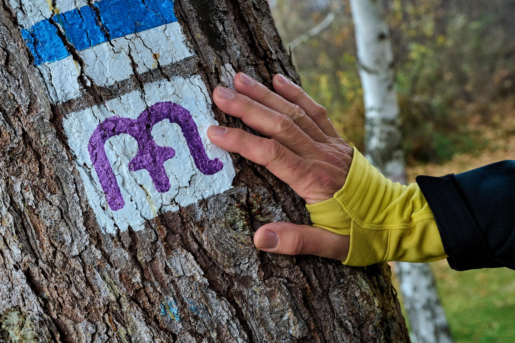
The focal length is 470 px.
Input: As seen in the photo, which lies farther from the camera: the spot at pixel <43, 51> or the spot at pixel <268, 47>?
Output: The spot at pixel <268, 47>
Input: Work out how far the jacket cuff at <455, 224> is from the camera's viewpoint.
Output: 15.1 inches
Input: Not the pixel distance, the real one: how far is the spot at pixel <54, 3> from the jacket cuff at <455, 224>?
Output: 13.8 inches
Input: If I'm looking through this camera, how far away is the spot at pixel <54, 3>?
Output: 13.3 inches
